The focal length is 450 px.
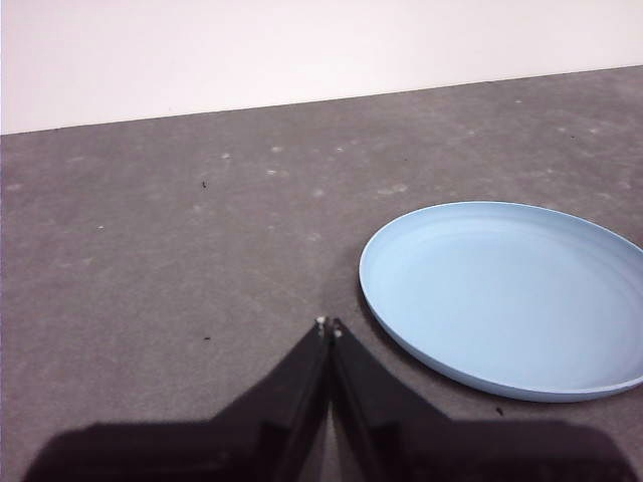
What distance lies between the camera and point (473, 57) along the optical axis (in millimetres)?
807

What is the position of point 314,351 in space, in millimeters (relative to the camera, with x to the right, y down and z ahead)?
(-3, 26, 107)

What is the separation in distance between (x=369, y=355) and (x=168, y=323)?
0.236m

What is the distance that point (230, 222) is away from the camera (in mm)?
427

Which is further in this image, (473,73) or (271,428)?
(473,73)

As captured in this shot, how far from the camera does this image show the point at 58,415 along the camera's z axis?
0.813 feet

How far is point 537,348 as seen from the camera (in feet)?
0.899

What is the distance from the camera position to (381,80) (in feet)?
2.574

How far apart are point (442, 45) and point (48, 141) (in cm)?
63.1

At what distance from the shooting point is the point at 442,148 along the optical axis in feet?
1.888

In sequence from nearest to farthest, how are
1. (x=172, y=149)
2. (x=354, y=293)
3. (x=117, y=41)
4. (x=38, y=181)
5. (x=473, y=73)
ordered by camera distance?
(x=354, y=293), (x=38, y=181), (x=172, y=149), (x=117, y=41), (x=473, y=73)

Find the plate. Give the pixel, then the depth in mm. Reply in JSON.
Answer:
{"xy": [512, 295], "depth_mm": 316}

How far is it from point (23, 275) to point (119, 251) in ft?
0.233

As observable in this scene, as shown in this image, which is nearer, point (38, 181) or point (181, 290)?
point (181, 290)

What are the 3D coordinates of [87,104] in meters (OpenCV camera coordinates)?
(-0.360, -0.205, 0.686)

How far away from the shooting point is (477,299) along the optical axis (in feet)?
1.031

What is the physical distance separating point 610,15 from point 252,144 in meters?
0.711

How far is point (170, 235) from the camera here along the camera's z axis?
1.342ft
